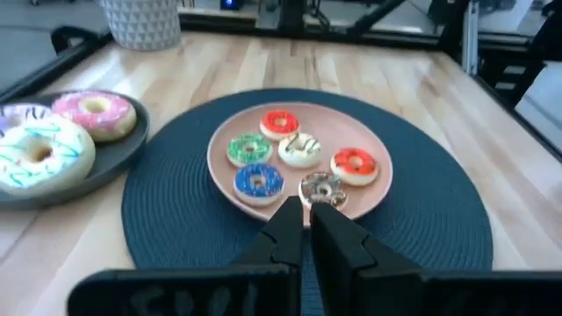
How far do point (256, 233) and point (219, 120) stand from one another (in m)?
0.19

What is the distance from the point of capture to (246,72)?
1.706 ft

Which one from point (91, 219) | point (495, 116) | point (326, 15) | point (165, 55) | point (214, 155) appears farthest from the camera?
point (326, 15)

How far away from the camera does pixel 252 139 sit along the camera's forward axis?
0.30 metres

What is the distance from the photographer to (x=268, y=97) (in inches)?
17.53

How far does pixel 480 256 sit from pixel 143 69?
1.761ft

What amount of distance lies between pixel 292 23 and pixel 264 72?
8.95 inches

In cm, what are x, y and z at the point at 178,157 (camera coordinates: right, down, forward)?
(-11.1, -0.4, 30.2)

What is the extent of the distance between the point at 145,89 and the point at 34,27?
3.00 metres

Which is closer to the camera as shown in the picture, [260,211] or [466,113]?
[260,211]

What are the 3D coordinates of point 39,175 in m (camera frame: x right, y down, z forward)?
(-0.218, 0.012, 0.251)

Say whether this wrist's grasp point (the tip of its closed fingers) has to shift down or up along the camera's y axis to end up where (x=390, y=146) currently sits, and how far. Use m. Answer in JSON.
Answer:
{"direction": "up", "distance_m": 0.037}

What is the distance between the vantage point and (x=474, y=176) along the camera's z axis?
0.34 meters

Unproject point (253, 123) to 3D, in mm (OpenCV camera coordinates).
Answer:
(-38, -47, 355)

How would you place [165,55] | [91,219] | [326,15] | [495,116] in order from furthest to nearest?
[326,15] → [165,55] → [495,116] → [91,219]

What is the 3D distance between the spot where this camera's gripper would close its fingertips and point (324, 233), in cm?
3.0

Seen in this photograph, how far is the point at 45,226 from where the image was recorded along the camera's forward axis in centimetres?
21.9

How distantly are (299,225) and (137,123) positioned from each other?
0.34 metres

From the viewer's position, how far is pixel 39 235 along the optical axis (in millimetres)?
214

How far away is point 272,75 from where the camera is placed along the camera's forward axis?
51.8cm

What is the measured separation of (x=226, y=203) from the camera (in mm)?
253

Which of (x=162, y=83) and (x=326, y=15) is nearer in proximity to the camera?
(x=162, y=83)

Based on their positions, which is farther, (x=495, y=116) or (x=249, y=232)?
(x=495, y=116)

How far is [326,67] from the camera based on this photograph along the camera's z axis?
55.8 cm

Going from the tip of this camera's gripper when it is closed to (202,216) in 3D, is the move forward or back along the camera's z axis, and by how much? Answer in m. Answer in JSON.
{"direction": "forward", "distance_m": 0.130}

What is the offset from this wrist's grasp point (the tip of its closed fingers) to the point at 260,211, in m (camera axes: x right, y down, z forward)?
(-0.030, 0.023, 0.131)

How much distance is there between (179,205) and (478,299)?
24.0 cm
